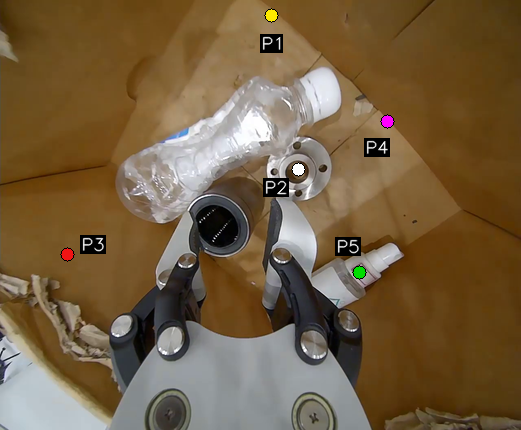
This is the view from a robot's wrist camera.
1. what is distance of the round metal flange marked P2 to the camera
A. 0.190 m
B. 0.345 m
A
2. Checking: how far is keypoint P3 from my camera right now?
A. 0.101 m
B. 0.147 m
B
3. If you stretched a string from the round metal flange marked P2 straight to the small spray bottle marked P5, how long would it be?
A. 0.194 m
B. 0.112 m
B
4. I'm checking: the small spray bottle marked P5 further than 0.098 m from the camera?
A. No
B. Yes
B
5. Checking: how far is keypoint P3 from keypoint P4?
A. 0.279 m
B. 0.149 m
A
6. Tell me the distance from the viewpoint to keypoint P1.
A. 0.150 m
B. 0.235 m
A
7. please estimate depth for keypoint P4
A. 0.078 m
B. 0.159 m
B
